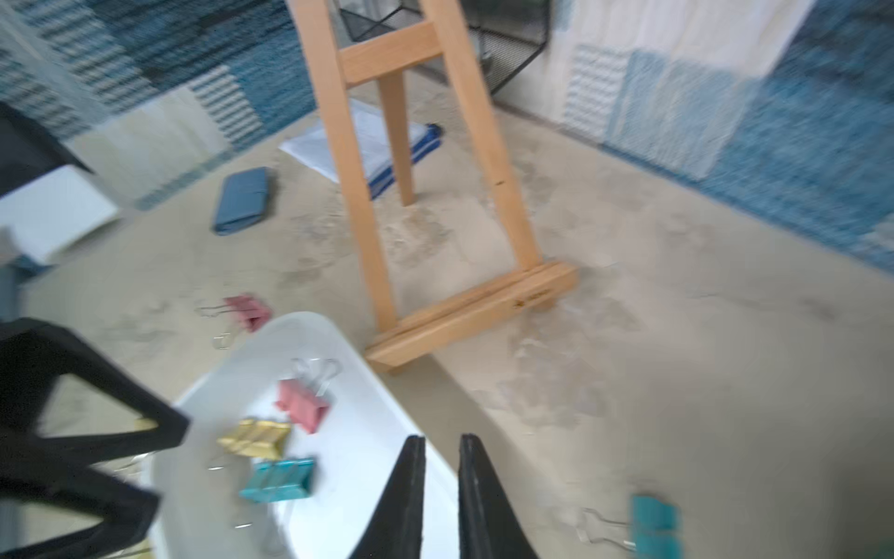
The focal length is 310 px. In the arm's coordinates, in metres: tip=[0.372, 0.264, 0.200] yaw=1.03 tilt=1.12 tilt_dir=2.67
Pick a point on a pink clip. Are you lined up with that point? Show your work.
Pink clip: pixel (305, 408)
Where the gripper would land if lowered straight down: (475, 502)
Offset right in the picture ≈ -0.149 m
Offset up in the picture ≈ 0.064 m
Picture right, in the arm's axes = (cos(yaw), sin(yaw)) = (cos(1.03), sin(1.03)) = (0.515, 0.857)
Picture up, in the arm's axes = (-sin(yaw), cos(yaw)) = (-0.857, 0.515)
Move = offset right · picture right + offset up · picture up = -0.149 · (0.515, 0.857) + 0.064 · (-0.857, 0.515) = (-0.132, -0.095) m
Goal = tip + move = (0.372, 0.264) + (-0.132, -0.095) = (0.240, 0.169) m
Length of the move = √((-0.132)² + (-0.095)²) = 0.163 m
Lined up (within 0.02 m)? 0.163 ≥ 0.02, so no
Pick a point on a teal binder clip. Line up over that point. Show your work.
Teal binder clip: pixel (281, 480)
Where the gripper would land if lowered straight down: (475, 502)
Offset right in the picture ≈ -0.158 m
Offset up in the picture ≈ 0.012 m
Picture right, in the arm's axes = (cos(yaw), sin(yaw)) = (cos(1.03), sin(1.03)) = (0.515, 0.857)
Picture up, in the arm's axes = (-sin(yaw), cos(yaw)) = (-0.857, 0.515)
Move = offset right · picture right + offset up · picture up = -0.158 · (0.515, 0.857) + 0.012 · (-0.857, 0.515) = (-0.092, -0.129) m
Goal = tip + move = (0.372, 0.264) + (-0.092, -0.129) = (0.280, 0.135) m
Length of the move = √((-0.092)² + (-0.129)²) = 0.158 m
Already lined up (within 0.02 m)? 0.158 ≥ 0.02, so no
